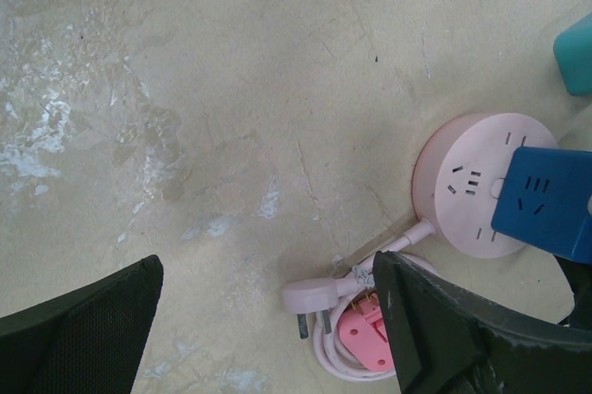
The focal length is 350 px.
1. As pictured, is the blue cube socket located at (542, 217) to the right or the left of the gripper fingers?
right
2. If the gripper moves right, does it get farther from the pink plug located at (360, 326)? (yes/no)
no
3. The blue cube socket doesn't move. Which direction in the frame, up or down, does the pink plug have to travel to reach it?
up
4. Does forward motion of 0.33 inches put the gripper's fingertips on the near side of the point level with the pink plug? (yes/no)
yes
